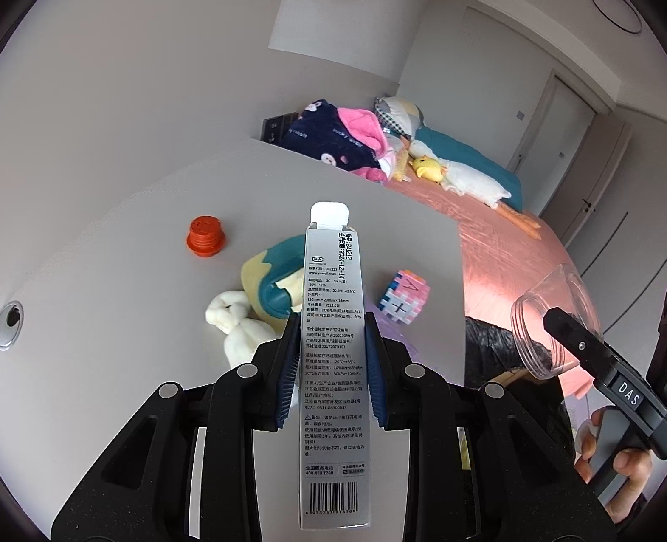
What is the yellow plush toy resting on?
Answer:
The bed
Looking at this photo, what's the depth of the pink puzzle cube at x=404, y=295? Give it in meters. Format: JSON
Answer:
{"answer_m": 0.247}
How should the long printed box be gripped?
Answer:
Gently by its sides, without crushing it
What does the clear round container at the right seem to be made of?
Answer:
Clear plastic or glass
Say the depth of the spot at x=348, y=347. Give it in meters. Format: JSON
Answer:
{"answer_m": 0.105}
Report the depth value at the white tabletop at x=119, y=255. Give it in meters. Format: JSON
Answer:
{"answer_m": 0.222}
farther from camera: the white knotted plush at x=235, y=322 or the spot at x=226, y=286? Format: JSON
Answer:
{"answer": "spot at x=226, y=286"}
